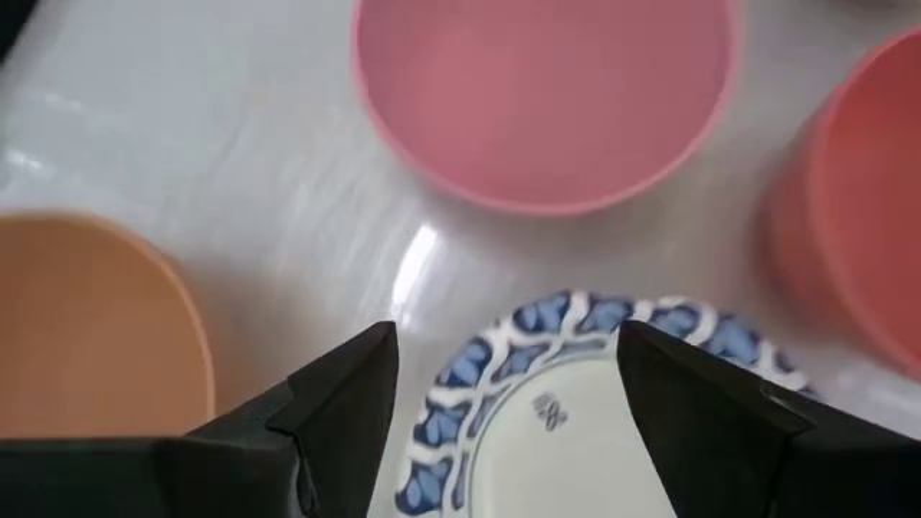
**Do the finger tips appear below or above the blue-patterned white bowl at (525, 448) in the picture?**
Above

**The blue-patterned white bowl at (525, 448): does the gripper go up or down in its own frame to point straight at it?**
Down

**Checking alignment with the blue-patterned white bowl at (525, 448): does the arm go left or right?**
Right

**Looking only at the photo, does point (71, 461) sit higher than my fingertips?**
No

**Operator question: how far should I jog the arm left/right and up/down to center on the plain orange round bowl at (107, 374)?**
20 cm left and 8 cm down

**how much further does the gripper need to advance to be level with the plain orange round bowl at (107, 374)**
11 cm

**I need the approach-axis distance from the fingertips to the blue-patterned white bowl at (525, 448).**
9 cm

